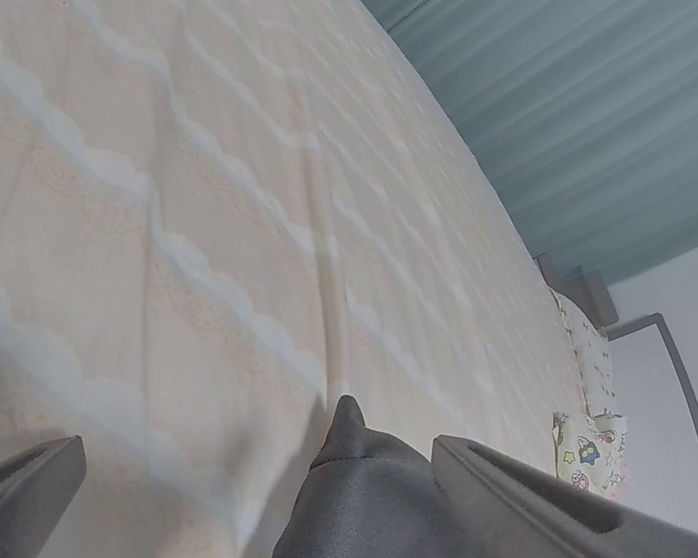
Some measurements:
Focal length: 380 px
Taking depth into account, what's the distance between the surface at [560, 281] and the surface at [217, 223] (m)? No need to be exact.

2.21 meters or so.

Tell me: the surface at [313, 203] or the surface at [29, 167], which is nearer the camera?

It looks like the surface at [29, 167] is nearer.

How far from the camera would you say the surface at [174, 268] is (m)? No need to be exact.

Maybe 0.14 meters.

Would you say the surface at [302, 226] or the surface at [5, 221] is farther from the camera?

It's the surface at [302, 226].

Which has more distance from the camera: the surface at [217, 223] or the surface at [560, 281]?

the surface at [560, 281]

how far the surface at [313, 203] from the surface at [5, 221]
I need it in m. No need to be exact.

It comes to 0.18 meters.

